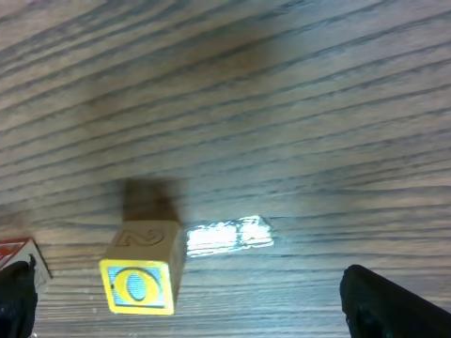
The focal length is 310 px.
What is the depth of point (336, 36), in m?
0.110
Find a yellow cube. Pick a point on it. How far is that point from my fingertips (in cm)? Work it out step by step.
Where the fingertips would meet: pixel (194, 279), depth ≈ 9.5 cm
Yellow cube: pixel (143, 261), depth ≈ 12.5 cm
Forward = object depth - fingertip depth = 12.5 - 9.5 = 3.0 cm
Right of the fingertips ≈ -2.1 cm
Down from the fingertips ≈ 0.4 cm
Total distance = √(forward² + right² + down²) = √(3.0² + (-2.1)² + 0.4²) = 3.7 cm
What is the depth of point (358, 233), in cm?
14.2
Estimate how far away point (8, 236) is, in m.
0.167
